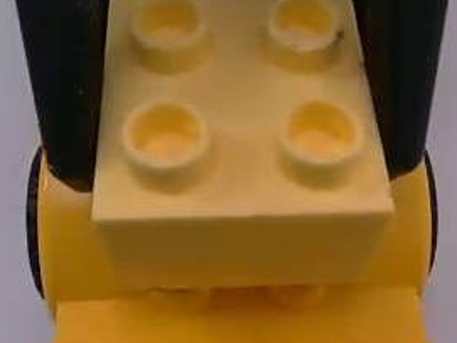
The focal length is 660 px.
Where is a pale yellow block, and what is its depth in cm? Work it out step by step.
Location: (241, 239)
Opposite edges: (99, 134), (377, 132)
Span in the image = √((377 − 99)² + (134 − 132)²) = 278 px
Real span ≈ 3.2 cm
Depth = focal length × real span ÷ span in the image = 660 × 3.2 ÷ 278 = 7.6 cm
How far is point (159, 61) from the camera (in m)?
0.08
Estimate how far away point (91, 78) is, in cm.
7.3
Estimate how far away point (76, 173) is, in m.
0.07
